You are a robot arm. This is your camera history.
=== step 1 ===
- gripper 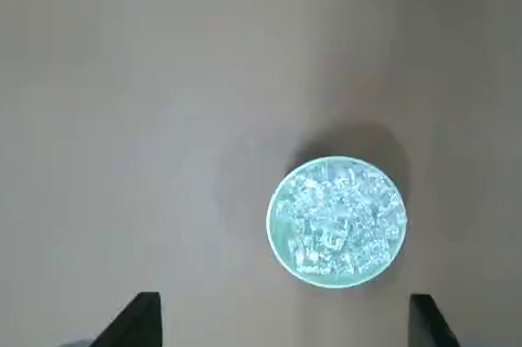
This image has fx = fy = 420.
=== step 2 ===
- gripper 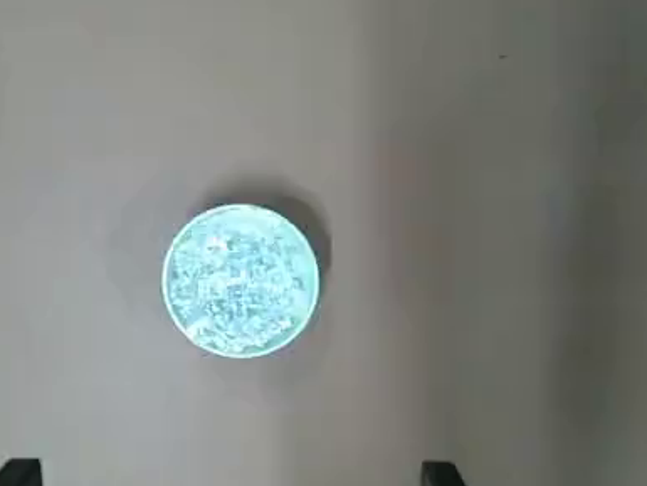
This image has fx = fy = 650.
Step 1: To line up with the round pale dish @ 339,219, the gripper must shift right.
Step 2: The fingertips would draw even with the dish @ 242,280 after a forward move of 0.426 m.
